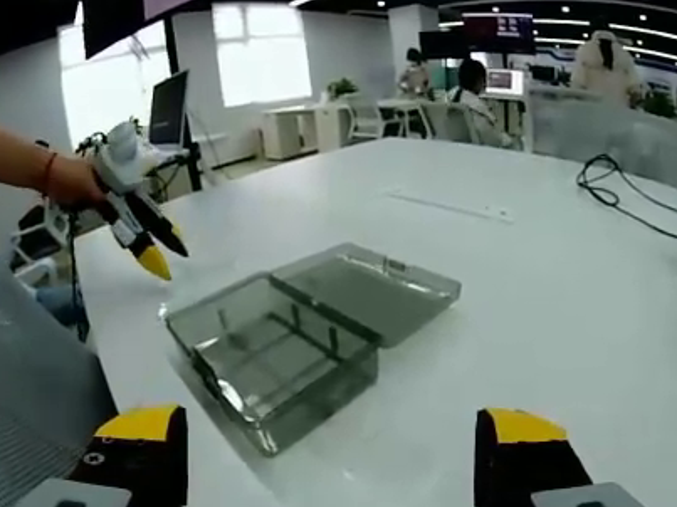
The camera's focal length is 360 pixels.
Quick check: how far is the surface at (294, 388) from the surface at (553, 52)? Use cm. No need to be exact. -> ~723 cm.
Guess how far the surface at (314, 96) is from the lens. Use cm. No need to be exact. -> ~573 cm.
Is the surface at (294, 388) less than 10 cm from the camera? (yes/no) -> No.
